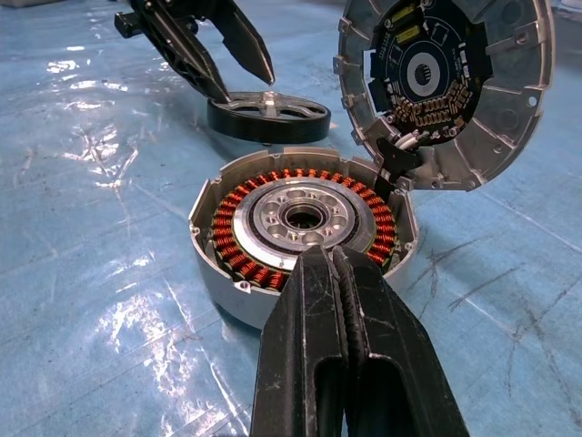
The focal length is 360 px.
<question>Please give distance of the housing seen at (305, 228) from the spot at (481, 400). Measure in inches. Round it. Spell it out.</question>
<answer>four inches</answer>
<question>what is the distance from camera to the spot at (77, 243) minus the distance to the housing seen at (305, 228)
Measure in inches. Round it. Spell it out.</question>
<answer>one inch</answer>
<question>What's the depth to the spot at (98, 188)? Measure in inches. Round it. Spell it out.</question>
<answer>nine inches</answer>
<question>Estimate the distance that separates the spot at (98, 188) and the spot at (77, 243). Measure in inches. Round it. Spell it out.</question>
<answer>two inches</answer>
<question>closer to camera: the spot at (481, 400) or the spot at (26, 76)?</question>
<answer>the spot at (481, 400)</answer>
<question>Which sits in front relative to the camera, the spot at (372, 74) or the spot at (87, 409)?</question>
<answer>the spot at (87, 409)</answer>
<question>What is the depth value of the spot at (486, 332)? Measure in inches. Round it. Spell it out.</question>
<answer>six inches</answer>
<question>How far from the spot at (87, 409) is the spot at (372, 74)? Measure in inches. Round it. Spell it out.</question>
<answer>seven inches</answer>
